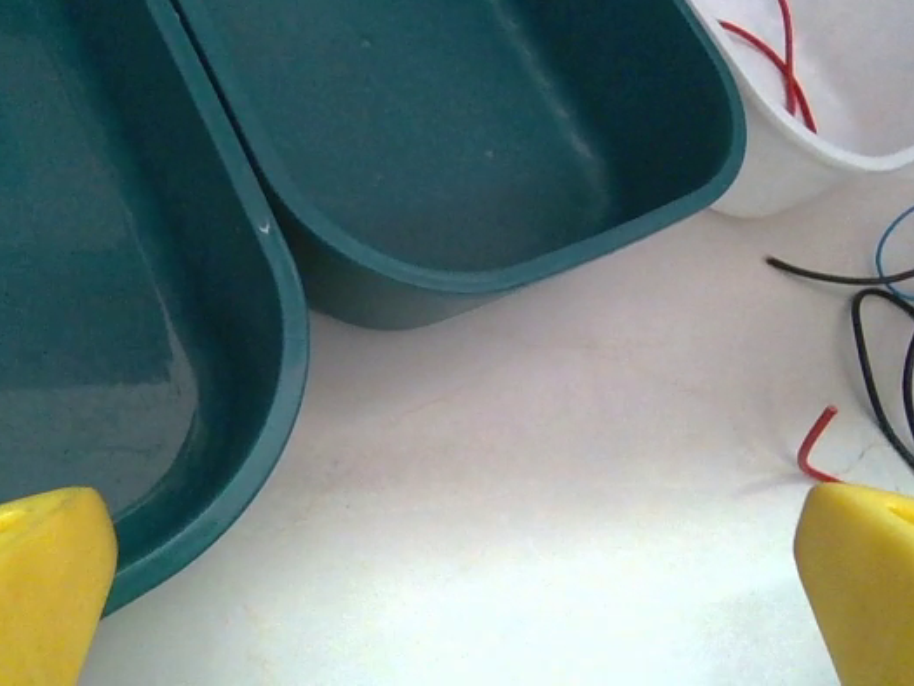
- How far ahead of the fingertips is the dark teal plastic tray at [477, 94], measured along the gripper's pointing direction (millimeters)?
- 202 mm
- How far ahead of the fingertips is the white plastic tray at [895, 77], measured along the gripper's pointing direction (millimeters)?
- 268 mm
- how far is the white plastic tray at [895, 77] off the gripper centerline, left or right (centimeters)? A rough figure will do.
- right 22 cm
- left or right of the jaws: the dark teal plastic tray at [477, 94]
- right
